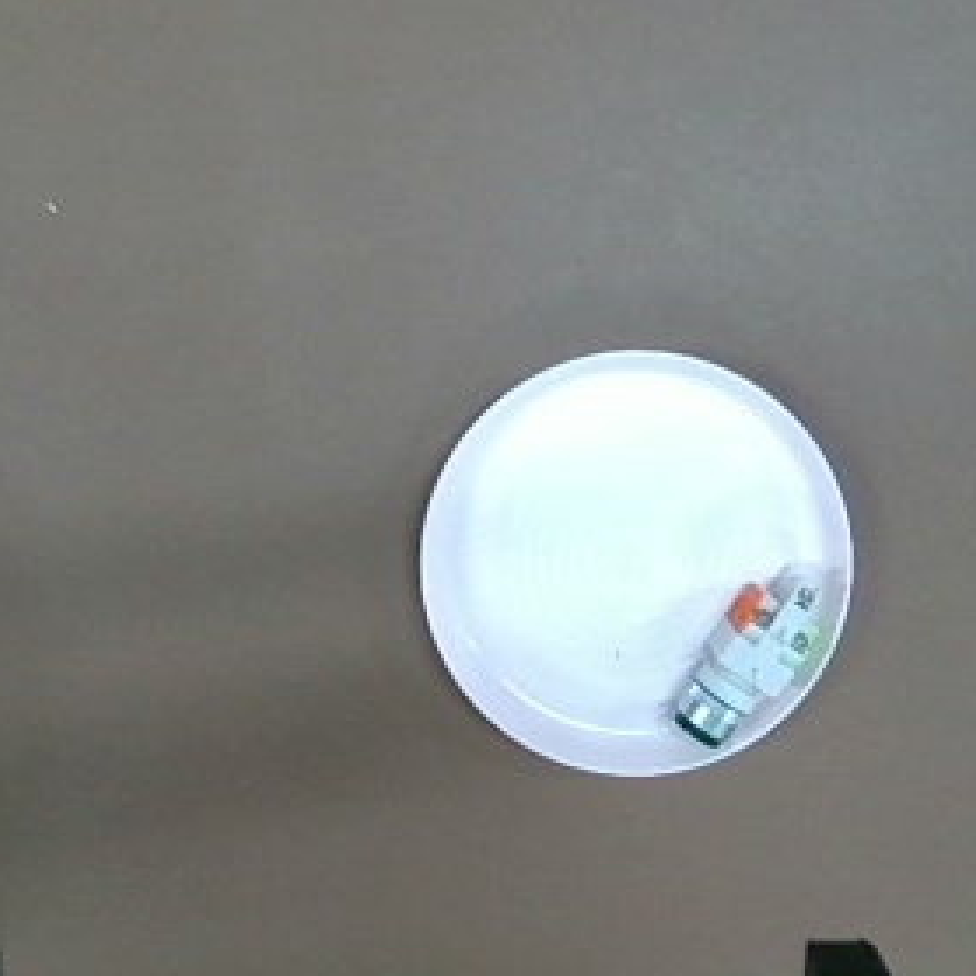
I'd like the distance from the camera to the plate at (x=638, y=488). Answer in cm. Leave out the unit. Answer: 59.3
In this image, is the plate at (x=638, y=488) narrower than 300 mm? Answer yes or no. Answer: yes
